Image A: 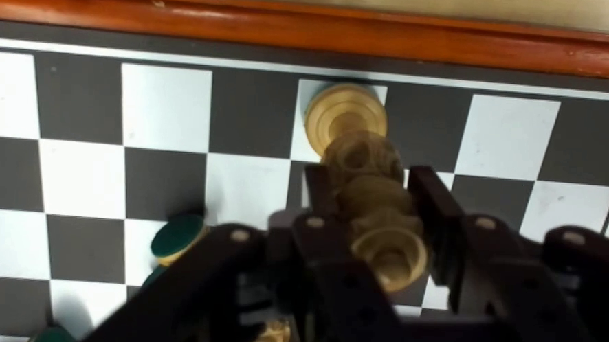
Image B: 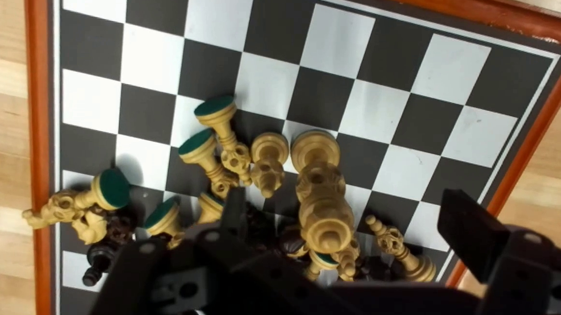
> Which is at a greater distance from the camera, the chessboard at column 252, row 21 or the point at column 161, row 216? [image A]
The point at column 161, row 216 sits farther back.
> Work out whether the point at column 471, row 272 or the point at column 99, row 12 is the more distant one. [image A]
The point at column 99, row 12, it's more distant.
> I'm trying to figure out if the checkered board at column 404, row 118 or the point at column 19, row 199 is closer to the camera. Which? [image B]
I'd say the checkered board at column 404, row 118.
